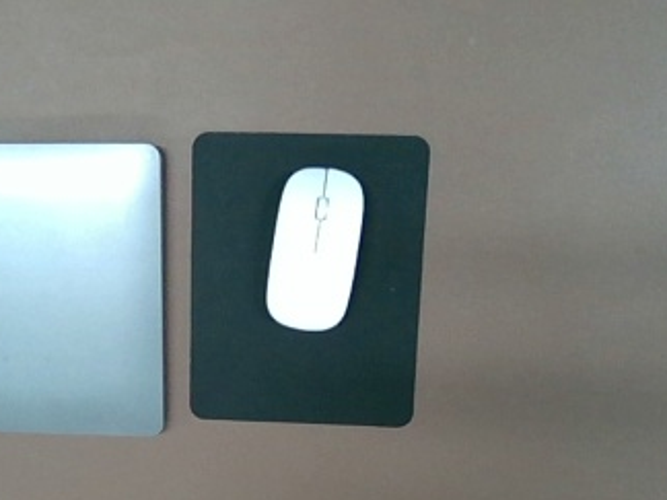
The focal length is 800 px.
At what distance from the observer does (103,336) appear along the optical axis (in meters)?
0.563

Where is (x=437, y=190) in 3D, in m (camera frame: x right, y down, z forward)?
(0.070, -0.040, 0.574)

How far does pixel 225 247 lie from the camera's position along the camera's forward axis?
56.8 cm

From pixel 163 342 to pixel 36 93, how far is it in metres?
0.197

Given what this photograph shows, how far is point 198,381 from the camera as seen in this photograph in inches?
22.68

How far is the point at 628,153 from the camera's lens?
579mm

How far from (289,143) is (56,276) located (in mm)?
191

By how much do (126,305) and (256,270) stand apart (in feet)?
0.317

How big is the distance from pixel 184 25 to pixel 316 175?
0.447 ft

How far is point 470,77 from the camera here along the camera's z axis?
568 millimetres

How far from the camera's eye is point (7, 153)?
1.798 ft

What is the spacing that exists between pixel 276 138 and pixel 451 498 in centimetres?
29.4

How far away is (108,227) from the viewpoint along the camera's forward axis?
55.5 centimetres

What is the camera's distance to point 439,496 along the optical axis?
594 millimetres

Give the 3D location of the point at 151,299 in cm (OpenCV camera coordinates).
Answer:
(-13.1, 3.5, 56.1)

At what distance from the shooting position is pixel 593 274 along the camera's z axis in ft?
1.920

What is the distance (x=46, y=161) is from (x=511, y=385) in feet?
1.210

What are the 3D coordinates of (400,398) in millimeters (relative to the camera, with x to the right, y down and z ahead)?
(48, 109, 585)
